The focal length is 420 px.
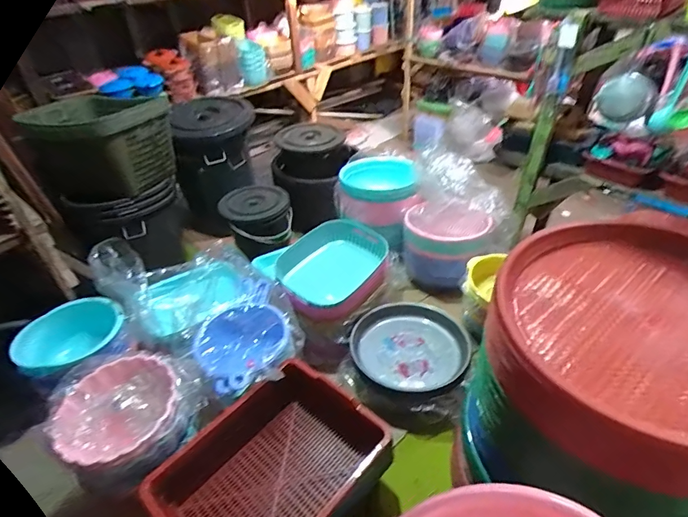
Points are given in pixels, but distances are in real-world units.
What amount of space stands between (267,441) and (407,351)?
0.403 m

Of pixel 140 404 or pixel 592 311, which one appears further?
pixel 140 404

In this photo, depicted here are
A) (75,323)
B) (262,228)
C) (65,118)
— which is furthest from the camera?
(262,228)

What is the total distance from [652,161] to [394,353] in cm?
125.6

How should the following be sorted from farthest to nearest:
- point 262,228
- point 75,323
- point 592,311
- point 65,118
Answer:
1. point 262,228
2. point 65,118
3. point 75,323
4. point 592,311

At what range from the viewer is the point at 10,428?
1580 mm

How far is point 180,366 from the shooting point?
899 mm

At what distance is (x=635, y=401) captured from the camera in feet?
1.649

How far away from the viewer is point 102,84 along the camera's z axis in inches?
78.76

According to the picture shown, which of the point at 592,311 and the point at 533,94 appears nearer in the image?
the point at 592,311

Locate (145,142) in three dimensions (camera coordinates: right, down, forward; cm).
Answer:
(-76.5, -44.7, 163.5)

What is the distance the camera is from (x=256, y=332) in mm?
965

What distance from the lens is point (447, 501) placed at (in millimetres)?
377

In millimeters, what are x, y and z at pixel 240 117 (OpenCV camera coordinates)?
(-493, -672, 2016)

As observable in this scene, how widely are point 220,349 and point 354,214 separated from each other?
2.172 ft

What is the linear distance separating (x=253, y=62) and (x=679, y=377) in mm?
2687

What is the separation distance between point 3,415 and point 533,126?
230.7cm

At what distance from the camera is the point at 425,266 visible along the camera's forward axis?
132.3 centimetres

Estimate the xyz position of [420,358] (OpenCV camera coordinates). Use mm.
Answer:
(191, 247, 1052)

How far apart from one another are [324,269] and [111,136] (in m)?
0.933

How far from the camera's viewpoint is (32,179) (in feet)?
4.731

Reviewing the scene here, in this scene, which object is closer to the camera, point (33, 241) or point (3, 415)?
point (33, 241)

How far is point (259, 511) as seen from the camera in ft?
2.599
